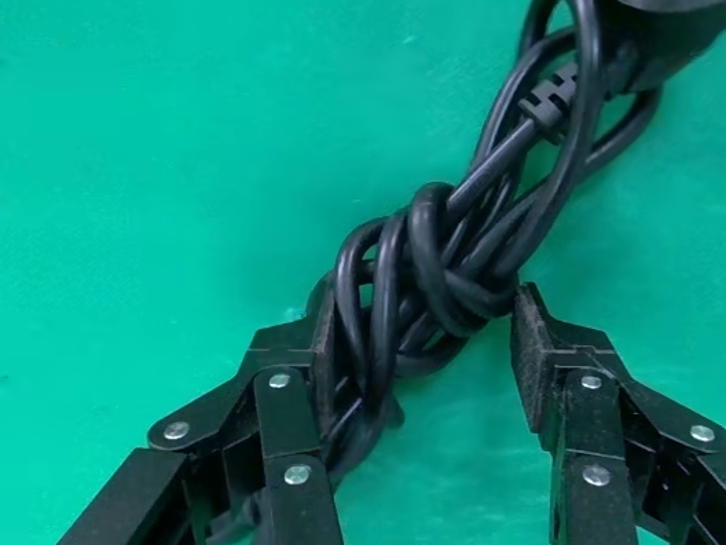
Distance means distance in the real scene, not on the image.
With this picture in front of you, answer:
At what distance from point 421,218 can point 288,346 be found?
43mm

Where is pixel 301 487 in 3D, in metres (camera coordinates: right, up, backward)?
(-0.009, -0.034, -0.093)

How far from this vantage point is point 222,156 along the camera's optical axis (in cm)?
17.3

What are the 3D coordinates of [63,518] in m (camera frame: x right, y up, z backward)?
(-0.092, -0.076, -0.185)

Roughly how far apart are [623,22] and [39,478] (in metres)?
0.203

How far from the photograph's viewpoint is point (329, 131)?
6.67 inches

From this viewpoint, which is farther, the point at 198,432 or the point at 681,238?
the point at 681,238

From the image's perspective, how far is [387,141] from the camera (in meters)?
0.168

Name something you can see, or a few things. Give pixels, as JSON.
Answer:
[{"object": "twisted power cord", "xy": [457, 236]}]

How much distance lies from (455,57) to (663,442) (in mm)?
112

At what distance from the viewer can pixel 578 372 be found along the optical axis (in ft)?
0.399

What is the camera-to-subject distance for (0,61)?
0.578 ft

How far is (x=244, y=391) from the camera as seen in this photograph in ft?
0.400

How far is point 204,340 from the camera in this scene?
0.177 m

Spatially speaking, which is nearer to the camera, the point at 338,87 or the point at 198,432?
the point at 198,432

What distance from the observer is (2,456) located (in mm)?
186

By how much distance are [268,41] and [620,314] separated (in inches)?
4.95
